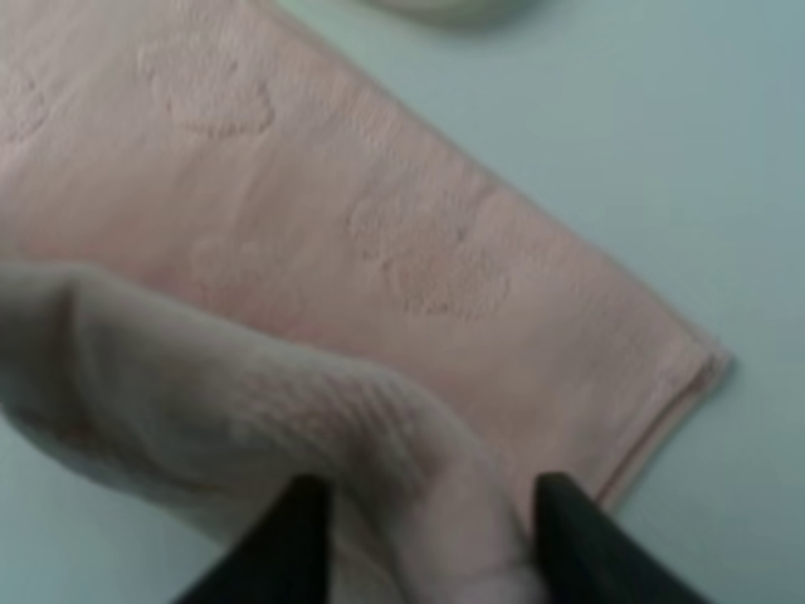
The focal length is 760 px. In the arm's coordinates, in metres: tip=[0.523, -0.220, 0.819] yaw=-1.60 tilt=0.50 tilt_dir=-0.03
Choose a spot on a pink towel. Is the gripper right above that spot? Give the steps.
Pink towel: at (191, 150)
Spot straight below the gripper: (416, 453)
Gap right in the picture ≈ -0.067 m
Gap up in the picture ≈ 0.091 m
Picture right, in the arm's axes = (cos(yaw), sin(yaw)) = (cos(-1.60), sin(-1.60)) = (-0.029, -1.000)
Picture up, in the arm's axes = (-sin(yaw), cos(yaw)) = (1.000, -0.029)
Move = gap right · picture right + gap up · picture up = -0.067 · (-0.029, -1.000) + 0.091 · (1.000, -0.029) = (0.093, 0.064) m
Target = tip + move = (0.523, -0.220) + (0.093, 0.064) = (0.616, -0.156) m
Distance to move = √(0.093² + 0.064²) = 0.113 m
Lined up (within 0.02 m)? 0.113 ≥ 0.02, so no
